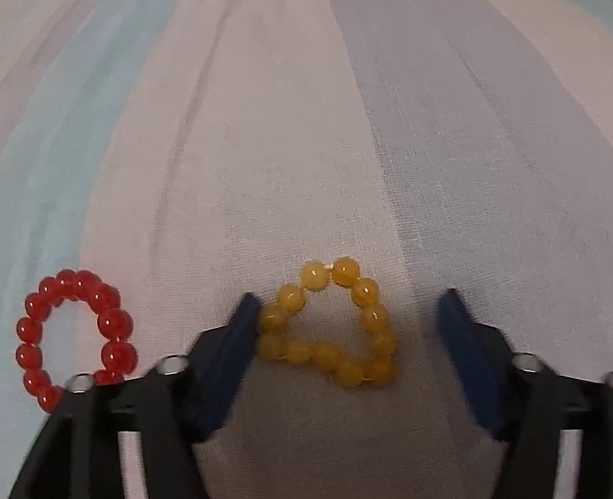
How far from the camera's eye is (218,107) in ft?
0.540

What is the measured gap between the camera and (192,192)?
0.470 ft

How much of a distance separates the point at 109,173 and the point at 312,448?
0.524 feet

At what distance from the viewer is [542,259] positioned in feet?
0.373

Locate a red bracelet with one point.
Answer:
(71, 335)

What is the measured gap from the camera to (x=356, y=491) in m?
0.092

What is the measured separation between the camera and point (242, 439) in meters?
0.103

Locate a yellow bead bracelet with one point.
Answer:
(324,355)

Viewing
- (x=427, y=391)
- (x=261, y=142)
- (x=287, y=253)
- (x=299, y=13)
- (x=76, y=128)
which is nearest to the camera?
(x=427, y=391)

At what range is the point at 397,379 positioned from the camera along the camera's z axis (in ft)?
0.344

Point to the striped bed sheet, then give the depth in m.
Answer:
(406, 104), 0.152 m

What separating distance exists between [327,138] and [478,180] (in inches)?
2.76

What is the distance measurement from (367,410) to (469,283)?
0.059 meters

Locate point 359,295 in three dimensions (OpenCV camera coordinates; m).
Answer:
(0.018, 0.016, 0.114)

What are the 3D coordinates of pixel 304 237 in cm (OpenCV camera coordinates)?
(-0.1, -0.4, 12.9)

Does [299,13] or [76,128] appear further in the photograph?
[299,13]

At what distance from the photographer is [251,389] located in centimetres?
10.9

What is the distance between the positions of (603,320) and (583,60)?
21.0 centimetres

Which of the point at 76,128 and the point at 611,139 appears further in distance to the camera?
the point at 76,128

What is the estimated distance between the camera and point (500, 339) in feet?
0.262
